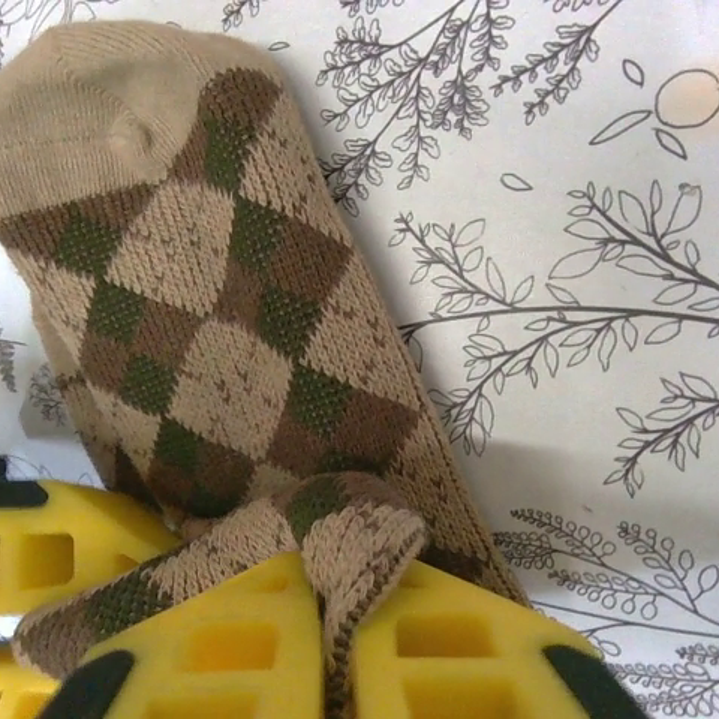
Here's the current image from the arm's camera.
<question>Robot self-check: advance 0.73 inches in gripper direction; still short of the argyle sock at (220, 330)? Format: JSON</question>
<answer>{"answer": true}</answer>
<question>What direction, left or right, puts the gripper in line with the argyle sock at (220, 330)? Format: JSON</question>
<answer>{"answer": "left"}</answer>
